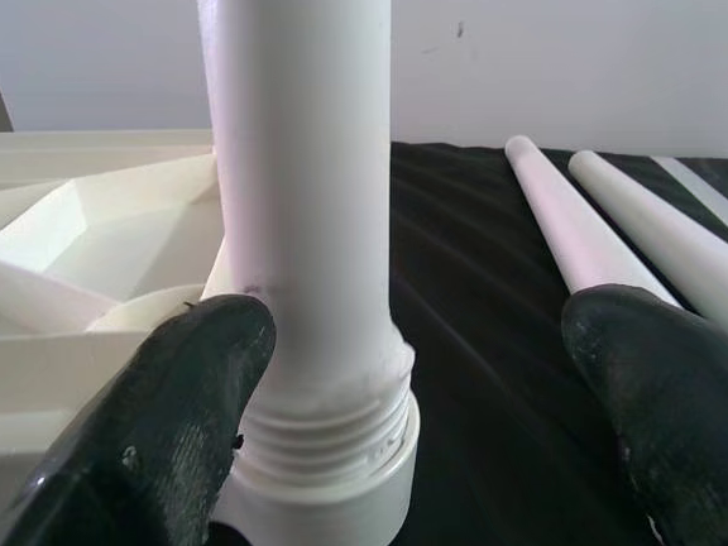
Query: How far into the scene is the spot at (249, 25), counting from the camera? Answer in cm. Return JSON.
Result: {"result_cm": 9.2}
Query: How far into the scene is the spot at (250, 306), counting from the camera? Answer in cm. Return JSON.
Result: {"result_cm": 9.6}
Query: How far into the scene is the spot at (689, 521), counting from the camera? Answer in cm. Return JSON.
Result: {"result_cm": 6.5}
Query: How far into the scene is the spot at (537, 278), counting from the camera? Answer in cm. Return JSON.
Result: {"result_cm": 31.0}
